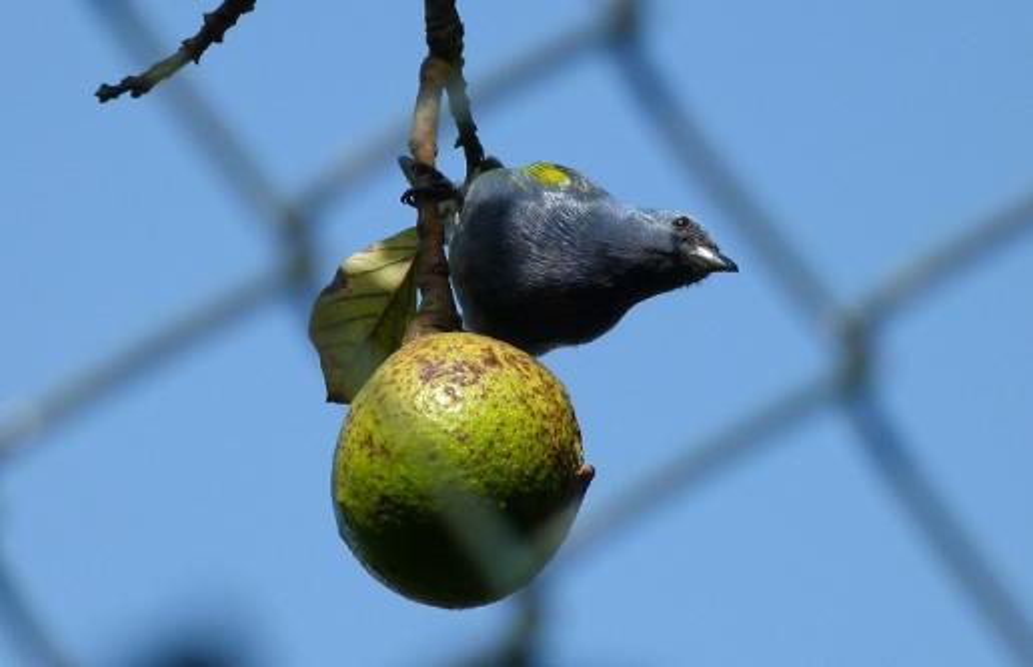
Using depth, how far is the leaf at (365, 313) from the bird at (563, 255)?
~20.8 centimeters
Okay, the bird at (563, 255) versus the leaf at (365, 313): which one's closer to the camera?
the leaf
